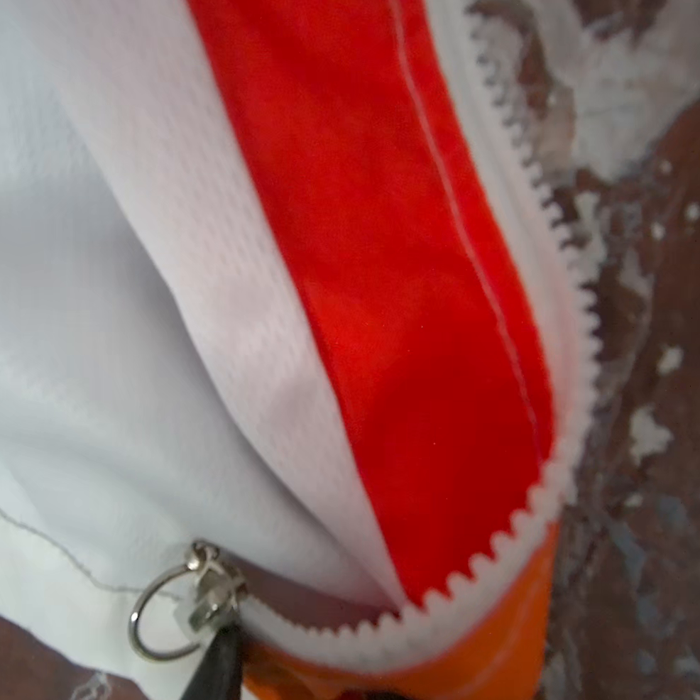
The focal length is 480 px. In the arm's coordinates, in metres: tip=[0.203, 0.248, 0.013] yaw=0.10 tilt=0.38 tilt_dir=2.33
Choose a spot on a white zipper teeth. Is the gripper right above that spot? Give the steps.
White zipper teeth: at (390, 645)
Where the gripper would land: (293, 650)
Offset right in the picture ≈ 0.019 m
Offset up in the picture ≈ 0.014 m
Picture right, in the arm's axes = (cos(yaw), sin(yaw)) = (cos(0.10), sin(0.10)) = (0.995, 0.100)
Picture up, in the arm's axes = (-sin(yaw), cos(yaw)) = (-0.100, 0.995)
Move = offset right × picture right + offset up × picture up = 0.019 × (0.995, 0.100) + 0.014 × (-0.100, 0.995) = (0.018, 0.016) m
Target = tip + move = (0.203, 0.248) + (0.018, 0.016) = (0.221, 0.264) m
Length of the move = √(0.018² + 0.016²) = 0.024 m
Lined up (within 0.02 m)? 0.024 ≥ 0.02, so no
